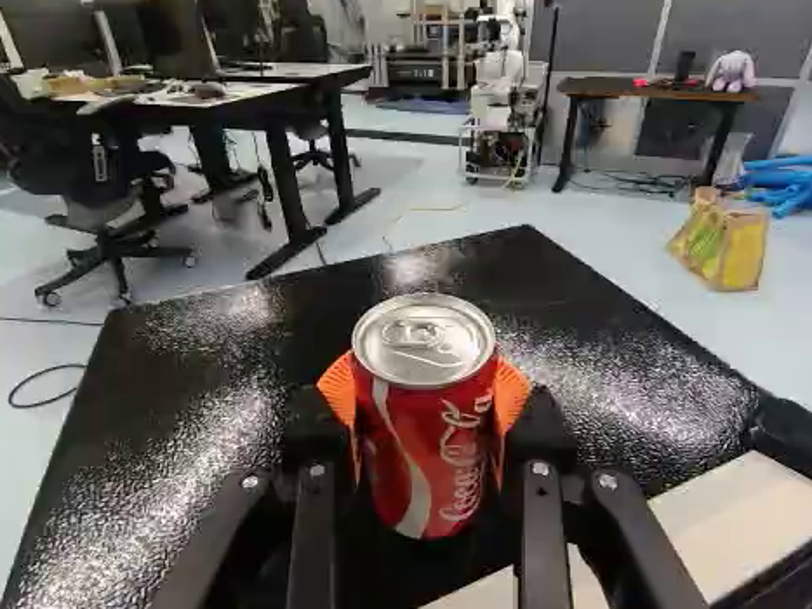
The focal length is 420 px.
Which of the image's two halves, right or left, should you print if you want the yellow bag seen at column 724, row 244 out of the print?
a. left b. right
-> a. left
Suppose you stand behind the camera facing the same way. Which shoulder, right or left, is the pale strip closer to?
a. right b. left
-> a. right
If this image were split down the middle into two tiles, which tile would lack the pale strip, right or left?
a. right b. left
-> b. left
